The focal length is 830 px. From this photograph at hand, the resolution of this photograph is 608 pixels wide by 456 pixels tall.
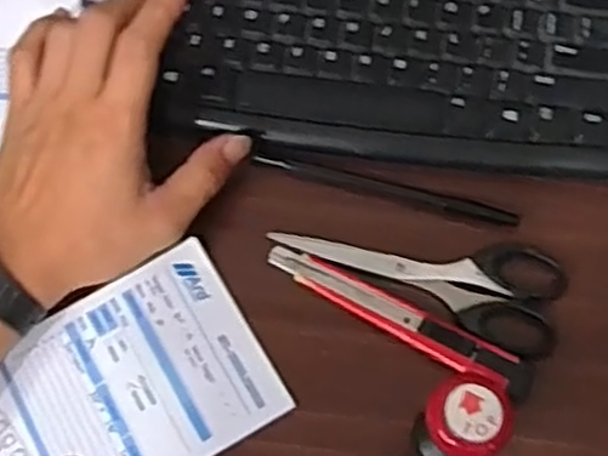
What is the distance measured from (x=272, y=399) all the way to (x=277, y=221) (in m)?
0.095

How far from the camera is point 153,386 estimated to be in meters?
0.417

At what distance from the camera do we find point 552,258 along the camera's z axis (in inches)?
17.05

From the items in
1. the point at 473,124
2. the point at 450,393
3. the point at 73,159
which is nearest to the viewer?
the point at 450,393

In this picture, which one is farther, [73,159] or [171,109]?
[171,109]

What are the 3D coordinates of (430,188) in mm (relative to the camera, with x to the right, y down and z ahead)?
(69, -21, 451)

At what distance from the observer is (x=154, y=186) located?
424 millimetres

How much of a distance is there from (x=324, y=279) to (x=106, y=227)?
0.114m

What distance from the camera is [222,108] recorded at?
0.461 m

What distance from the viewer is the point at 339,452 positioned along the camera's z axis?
1.321 feet

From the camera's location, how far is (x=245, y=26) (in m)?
0.469

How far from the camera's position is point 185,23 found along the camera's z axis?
0.468 meters

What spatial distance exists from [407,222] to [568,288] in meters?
0.090

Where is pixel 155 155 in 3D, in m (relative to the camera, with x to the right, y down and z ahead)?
(-0.081, -0.040, 0.459)

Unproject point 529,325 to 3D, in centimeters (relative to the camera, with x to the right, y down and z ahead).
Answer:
(11.5, 5.0, 41.9)

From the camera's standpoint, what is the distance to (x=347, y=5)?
471 mm

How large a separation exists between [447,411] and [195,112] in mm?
223

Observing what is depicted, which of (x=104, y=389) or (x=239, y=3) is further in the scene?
(x=239, y=3)

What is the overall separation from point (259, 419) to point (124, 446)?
0.067 meters

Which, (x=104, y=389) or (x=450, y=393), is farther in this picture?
(x=104, y=389)

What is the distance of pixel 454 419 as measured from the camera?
0.333 m

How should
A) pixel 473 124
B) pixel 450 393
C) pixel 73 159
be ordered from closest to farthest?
pixel 450 393 → pixel 73 159 → pixel 473 124

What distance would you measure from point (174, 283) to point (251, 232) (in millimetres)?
49
